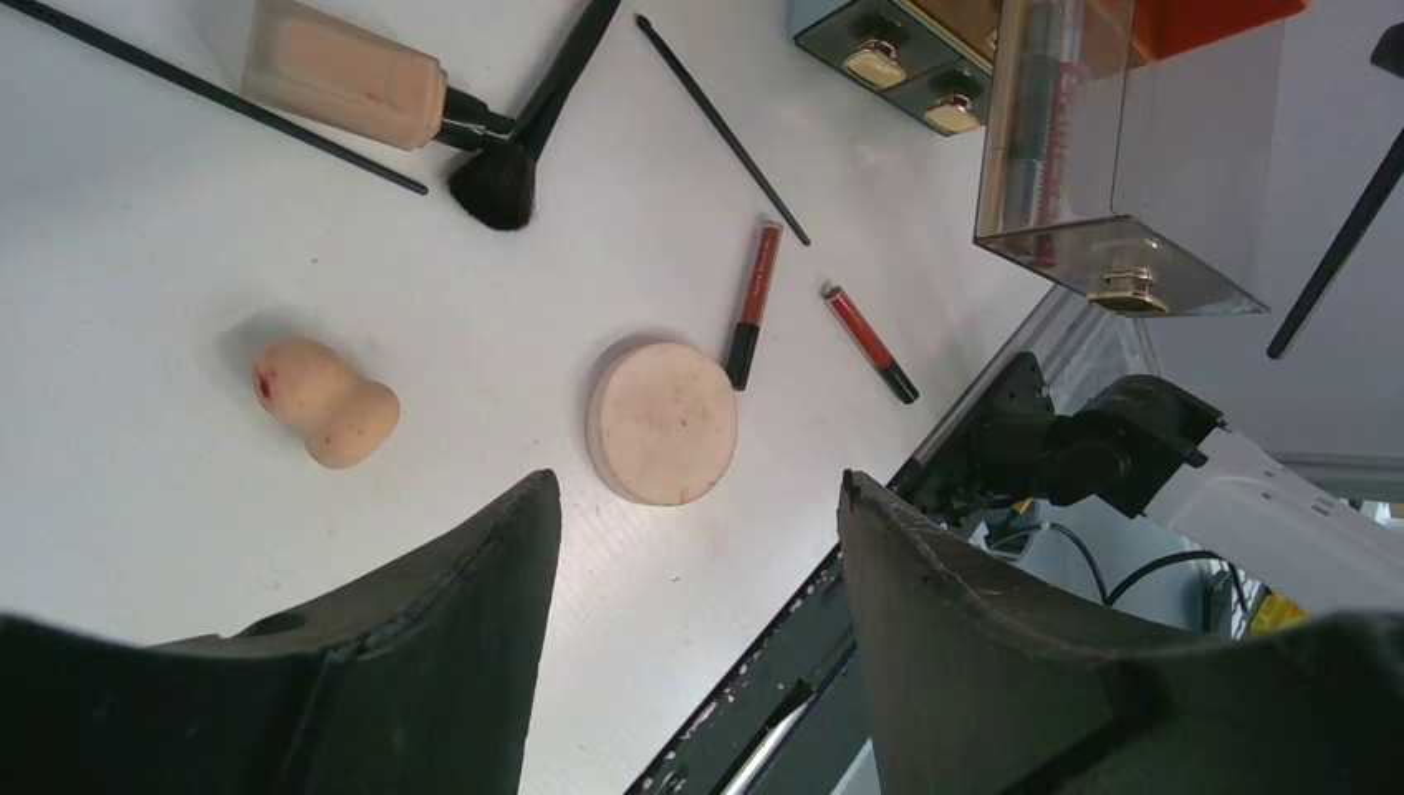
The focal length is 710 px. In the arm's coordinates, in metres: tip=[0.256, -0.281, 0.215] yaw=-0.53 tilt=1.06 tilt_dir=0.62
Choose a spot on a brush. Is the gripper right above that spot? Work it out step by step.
Brush: at (494, 183)
Spot straight below the gripper: (428, 458)
Offset right in the picture: about 0.022 m
Offset up in the picture: about 0.124 m
Picture right, in the arm's axes = (cos(yaw), sin(yaw)) = (cos(-0.53), sin(-0.53)) = (0.863, -0.506)
Picture up, in the arm's axes = (-sin(yaw), cos(yaw)) = (0.506, 0.863)
Move = offset right * picture right + offset up * picture up = 0.022 * (0.863, -0.506) + 0.124 * (0.506, 0.863) = (0.082, 0.096) m
Target = tip + move = (0.256, -0.281) + (0.082, 0.096) = (0.338, -0.185) m
Distance to move = sqrt(0.082^2 + 0.096^2) = 0.126 m
Lined up (within 0.02 m)? 0.126 >= 0.02, so no
